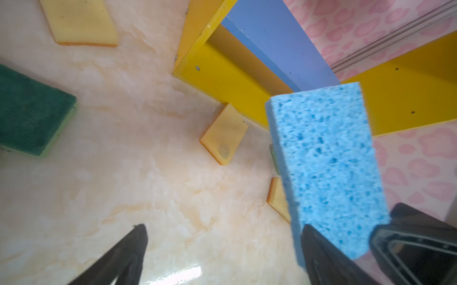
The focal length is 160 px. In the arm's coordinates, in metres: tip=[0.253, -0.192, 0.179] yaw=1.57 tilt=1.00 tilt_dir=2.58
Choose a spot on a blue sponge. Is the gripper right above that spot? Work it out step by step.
Blue sponge: at (321, 133)
Spot straight below the gripper: (140, 216)
Gap right in the image ≈ 0.061 m
Gap up in the image ≈ 0.061 m
Image right, in the arm's axes = (cos(yaw), sin(yaw)) = (cos(1.57), sin(1.57)) = (0.001, 1.000)
Image up, in the arm's axes = (-sin(yaw), cos(yaw)) = (-1.000, 0.001)
Move = gap right × image right + gap up × image up = 0.061 × (0.001, 1.000) + 0.061 × (-1.000, 0.001) = (-0.061, 0.061) m
Target = tip + move = (0.253, -0.192) + (-0.061, 0.061) = (0.192, -0.131) m
Length of the move = √((-0.061)² + 0.061²) = 0.086 m
Lined up (within 0.02 m)? 0.086 ≥ 0.02, so no
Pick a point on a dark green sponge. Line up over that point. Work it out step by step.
Dark green sponge: at (37, 108)
Spot straight below the gripper: (140, 216)
Gap right in the image ≈ -0.119 m
Gap up in the image ≈ 0.104 m
Image right, in the arm's axes = (cos(yaw), sin(yaw)) = (cos(1.57), sin(1.57)) = (0.001, 1.000)
Image up, in the arm's axes = (-sin(yaw), cos(yaw)) = (-1.000, 0.001)
Move = gap right × image right + gap up × image up = -0.119 × (0.001, 1.000) + 0.104 × (-1.000, 0.001) = (-0.104, -0.119) m
Target = tip + move = (0.253, -0.192) + (-0.104, -0.119) = (0.149, -0.311) m
Length of the move = √((-0.104)² + (-0.119)²) = 0.158 m
Lined up to begin with (within 0.02 m)? 0.158 ≥ 0.02, so no
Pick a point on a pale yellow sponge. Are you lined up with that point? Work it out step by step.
Pale yellow sponge: at (221, 139)
Spot straight below the gripper: (140, 216)
Gap right in the image ≈ 0.123 m
Gap up in the image ≈ 0.125 m
Image right, in the arm's axes = (cos(yaw), sin(yaw)) = (cos(1.57), sin(1.57)) = (0.001, 1.000)
Image up, in the arm's axes = (-sin(yaw), cos(yaw)) = (-1.000, 0.001)
Move = gap right × image right + gap up × image up = 0.123 × (0.001, 1.000) + 0.125 × (-1.000, 0.001) = (-0.125, 0.123) m
Target = tip + move = (0.253, -0.192) + (-0.125, 0.123) = (0.128, -0.069) m
Length of the move = √((-0.125)² + 0.123²) = 0.175 m
Lined up (within 0.02 m)? 0.175 ≥ 0.02, so no
